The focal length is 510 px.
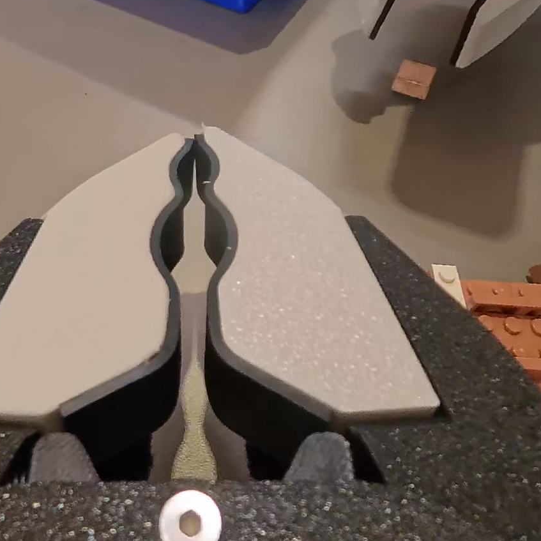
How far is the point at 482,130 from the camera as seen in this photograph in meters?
0.242

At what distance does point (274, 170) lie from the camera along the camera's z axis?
0.353 ft

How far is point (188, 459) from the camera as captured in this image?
16.4cm

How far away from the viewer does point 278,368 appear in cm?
7.3

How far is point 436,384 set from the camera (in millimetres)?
75

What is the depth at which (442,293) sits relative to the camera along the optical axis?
0.087 meters

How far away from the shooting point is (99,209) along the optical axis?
0.094 metres

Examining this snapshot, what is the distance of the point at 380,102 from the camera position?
245 mm
